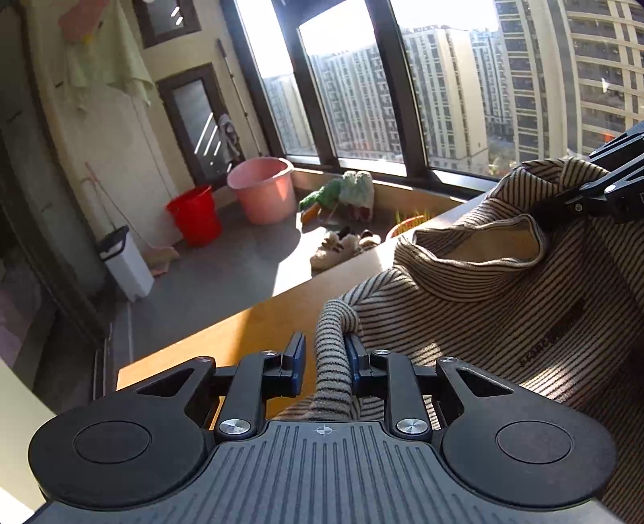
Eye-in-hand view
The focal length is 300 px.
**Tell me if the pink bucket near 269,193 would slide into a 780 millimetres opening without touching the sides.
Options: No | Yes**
Yes

